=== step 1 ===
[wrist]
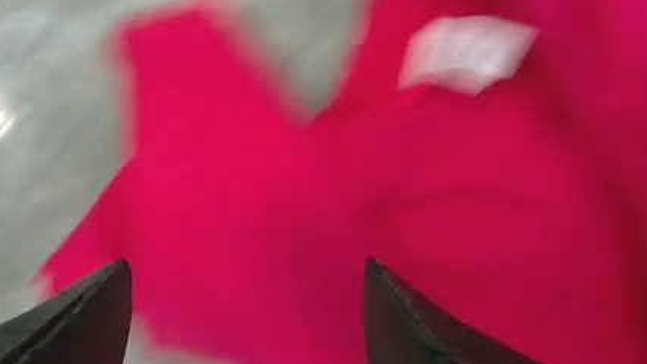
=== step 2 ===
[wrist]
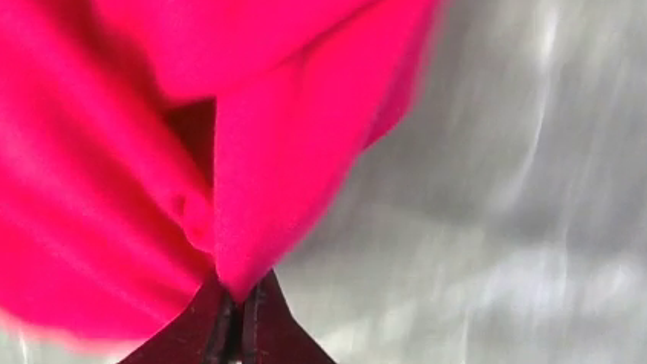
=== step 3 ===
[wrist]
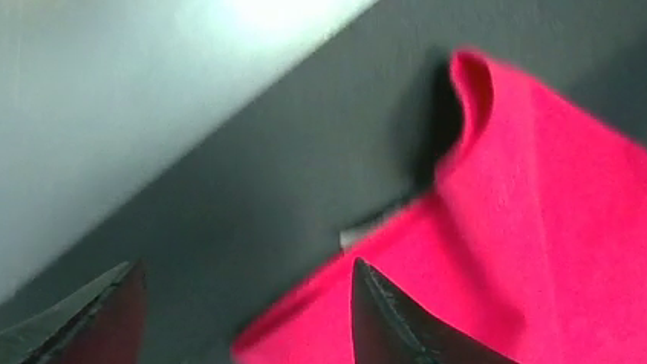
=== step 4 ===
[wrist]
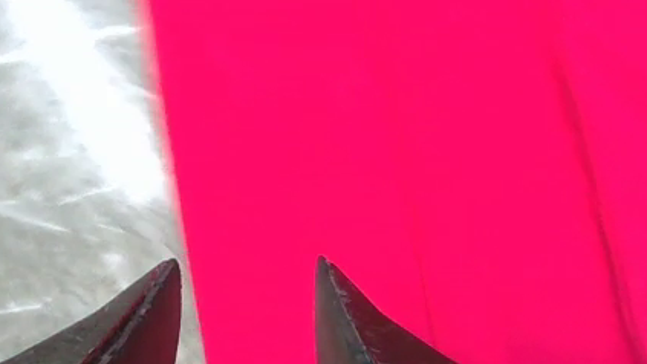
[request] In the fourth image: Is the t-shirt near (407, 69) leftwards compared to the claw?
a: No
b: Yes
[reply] a
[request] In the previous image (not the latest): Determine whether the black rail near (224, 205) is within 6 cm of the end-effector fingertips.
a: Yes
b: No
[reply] a
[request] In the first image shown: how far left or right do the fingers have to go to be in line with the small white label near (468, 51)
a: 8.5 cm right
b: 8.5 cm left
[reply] a
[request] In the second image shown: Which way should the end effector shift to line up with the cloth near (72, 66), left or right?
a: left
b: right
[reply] a
